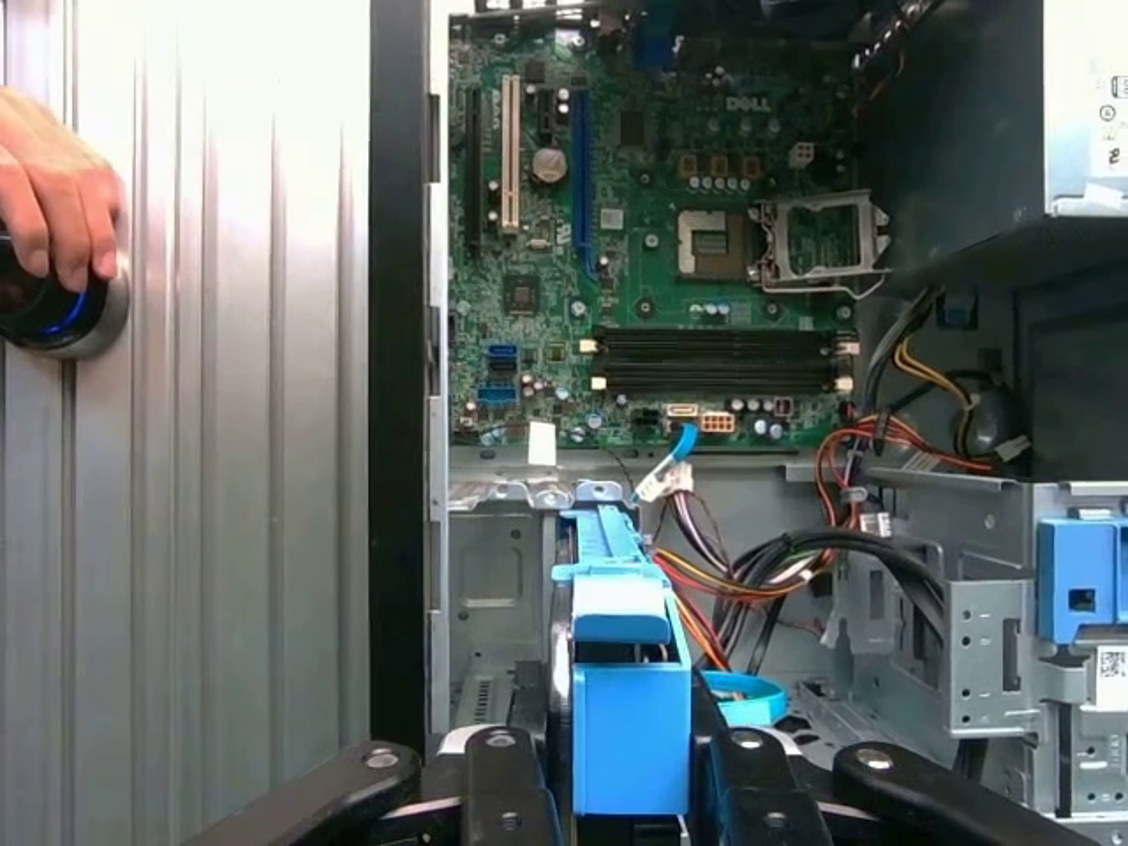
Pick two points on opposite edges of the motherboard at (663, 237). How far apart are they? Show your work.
True size ≈ 22.2 cm
Edge pixels: (660, 443), (667, 68)
Size in the image = √((667 − 660)² + (443 − 68)²) = 375 px
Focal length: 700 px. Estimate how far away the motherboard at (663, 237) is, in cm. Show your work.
Depth = focal length × true size ÷ size in the image = 700 × 22.2 ÷ 375 = 41.4 cm
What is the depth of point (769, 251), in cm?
40.8
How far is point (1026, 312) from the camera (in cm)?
42.1
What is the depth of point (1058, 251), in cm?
32.7
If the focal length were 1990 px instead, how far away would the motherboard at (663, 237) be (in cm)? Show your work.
Depth = focal length × true size ÷ size in the image = 1990 × 22.2 ÷ 375 = 117.8 cm
